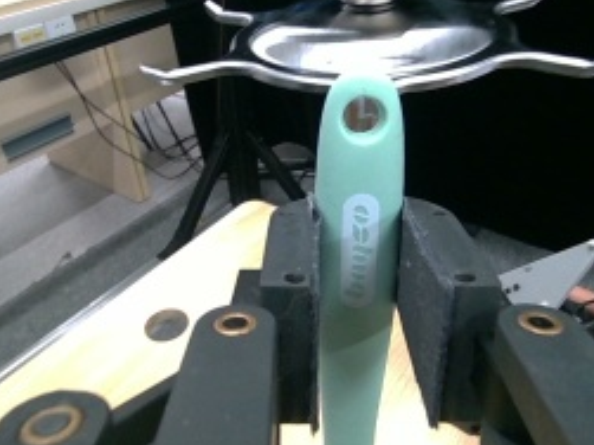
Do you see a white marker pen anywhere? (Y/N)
N
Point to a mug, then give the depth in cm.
Not in this picture
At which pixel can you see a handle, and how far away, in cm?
<356, 273>, 11 cm
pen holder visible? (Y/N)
N
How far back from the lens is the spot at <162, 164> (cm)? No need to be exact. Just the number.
204
